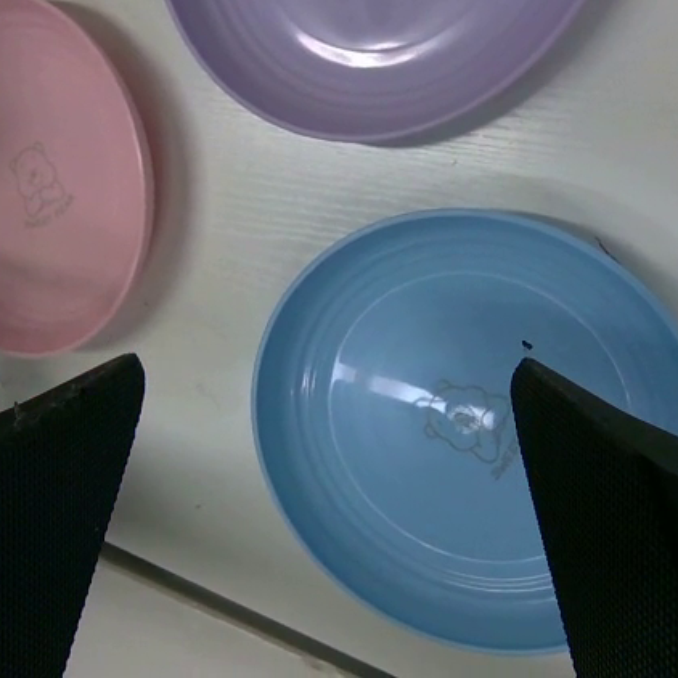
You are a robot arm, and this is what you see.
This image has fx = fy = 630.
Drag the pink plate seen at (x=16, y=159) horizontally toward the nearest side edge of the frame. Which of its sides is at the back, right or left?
right

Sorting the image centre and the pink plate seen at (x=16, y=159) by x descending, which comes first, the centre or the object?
the centre

